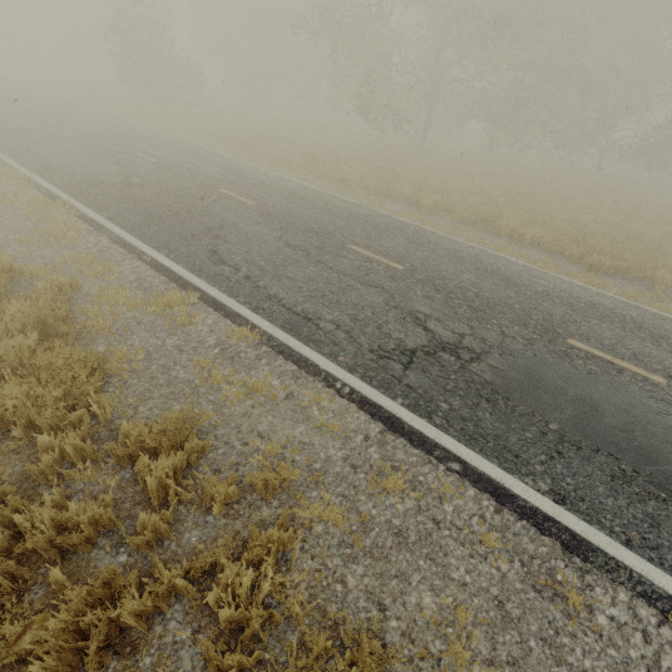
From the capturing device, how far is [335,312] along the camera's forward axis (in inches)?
263

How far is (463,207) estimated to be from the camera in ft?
45.7

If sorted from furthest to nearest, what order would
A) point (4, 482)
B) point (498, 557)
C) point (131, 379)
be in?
1. point (131, 379)
2. point (4, 482)
3. point (498, 557)

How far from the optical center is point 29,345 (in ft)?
15.9

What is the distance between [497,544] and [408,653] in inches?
52.4

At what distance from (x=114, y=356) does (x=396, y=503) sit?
3965 mm

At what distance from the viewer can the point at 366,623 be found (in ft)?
9.84

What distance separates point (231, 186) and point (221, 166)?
9.52ft

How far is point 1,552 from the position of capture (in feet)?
10.4

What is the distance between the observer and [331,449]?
4463 millimetres

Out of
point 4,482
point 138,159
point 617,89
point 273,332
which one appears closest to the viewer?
point 4,482

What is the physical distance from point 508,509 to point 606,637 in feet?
3.96

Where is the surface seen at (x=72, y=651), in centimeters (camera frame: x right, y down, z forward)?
(-174, 209, 266)

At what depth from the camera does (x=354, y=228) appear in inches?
413

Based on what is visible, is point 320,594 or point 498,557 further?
point 498,557

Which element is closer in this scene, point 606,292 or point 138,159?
point 606,292

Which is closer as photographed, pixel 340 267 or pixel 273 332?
pixel 273 332

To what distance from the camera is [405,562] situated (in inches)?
135

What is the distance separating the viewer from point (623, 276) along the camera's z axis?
1091 centimetres

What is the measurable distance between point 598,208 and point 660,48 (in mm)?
12809

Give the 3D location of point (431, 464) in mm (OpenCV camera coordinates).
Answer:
(1080, 1440, 4365)

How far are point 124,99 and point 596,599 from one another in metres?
31.9
